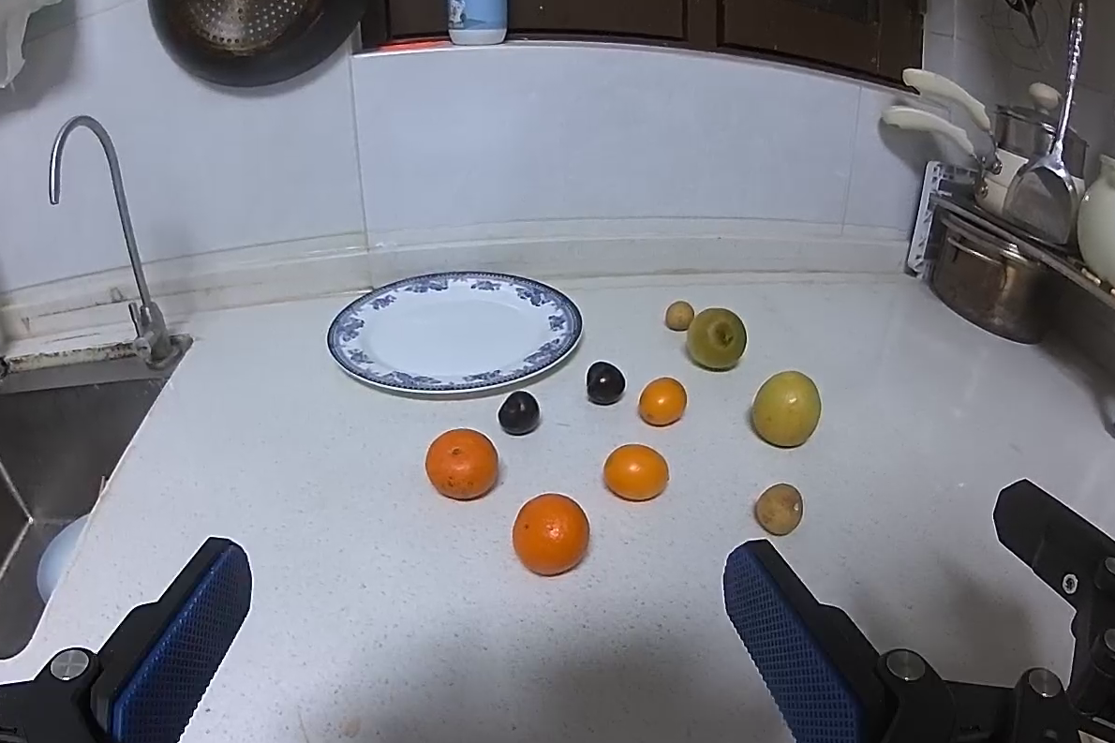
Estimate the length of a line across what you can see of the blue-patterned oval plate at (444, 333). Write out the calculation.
Physical size ≈ 21.5 cm
Edges: (328, 334), (580, 334)
Size in the image = 580 - 328 = 252 px
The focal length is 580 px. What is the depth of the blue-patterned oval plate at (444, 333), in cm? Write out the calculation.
Distance = focal length * physical size / size in the image = 580 * 21.5 / 252 = 49.5 cm
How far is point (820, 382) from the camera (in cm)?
41.6
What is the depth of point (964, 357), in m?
0.444
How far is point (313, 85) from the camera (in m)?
0.483
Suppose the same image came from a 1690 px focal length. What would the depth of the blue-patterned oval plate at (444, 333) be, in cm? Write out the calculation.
Distance = focal length * physical size / size in the image = 1690 * 21.5 / 252 = 144.2 cm
